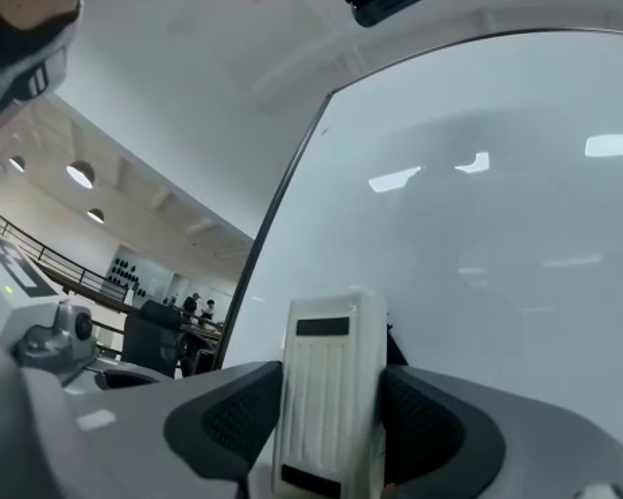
Depth comparison of point (239,341) and point (220,221): the farther is point (220,221).
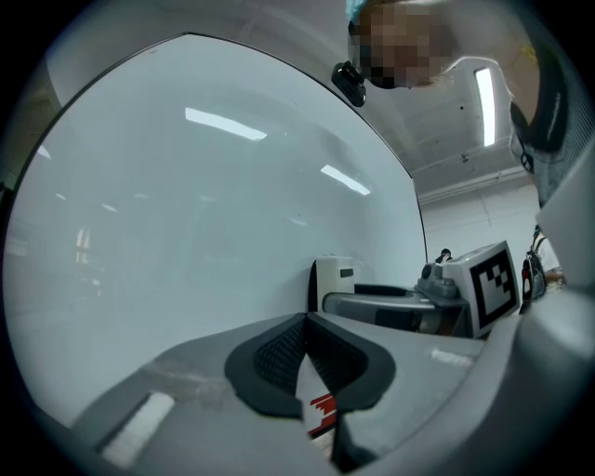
Depth comparison of the board at (186,214) and point (259,207): the farther is point (259,207).
